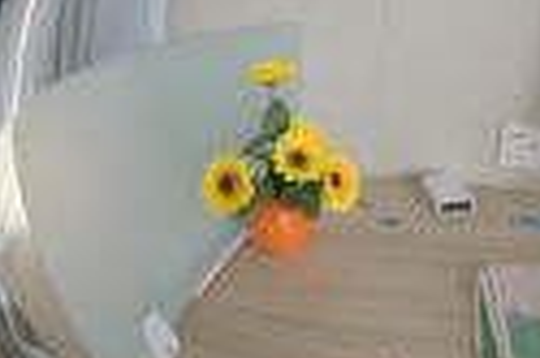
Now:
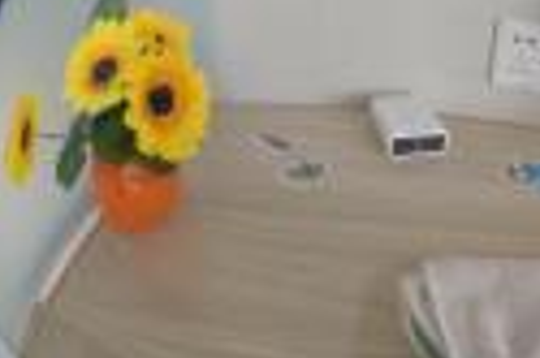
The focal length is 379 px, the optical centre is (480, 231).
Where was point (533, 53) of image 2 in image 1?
[525, 144]
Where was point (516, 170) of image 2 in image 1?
[515, 220]
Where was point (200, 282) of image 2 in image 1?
[343, 279]
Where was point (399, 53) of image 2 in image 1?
[438, 145]
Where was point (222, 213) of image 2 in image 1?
[343, 244]
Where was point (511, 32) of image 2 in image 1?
[510, 131]
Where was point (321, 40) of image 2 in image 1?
[385, 135]
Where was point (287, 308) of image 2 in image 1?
[401, 289]
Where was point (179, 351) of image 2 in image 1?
[339, 311]
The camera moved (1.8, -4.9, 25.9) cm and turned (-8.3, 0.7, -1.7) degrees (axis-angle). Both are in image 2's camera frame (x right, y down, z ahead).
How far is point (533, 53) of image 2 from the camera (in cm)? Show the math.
Same point in image 1: (525, 144)
Lens distortion: too large to triangulate
Depth ≈ 43.0 cm
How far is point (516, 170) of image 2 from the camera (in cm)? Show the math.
Same point in image 1: (515, 220)
Lens distortion: small
With the camera's turn undone = (515, 220) rotated by (8.3, -0.7, 1.7) degrees = (512, 165)
Shift in y = 165 - 170 = -5 px, too small to triangulate
Depth ≈ 39.6 cm
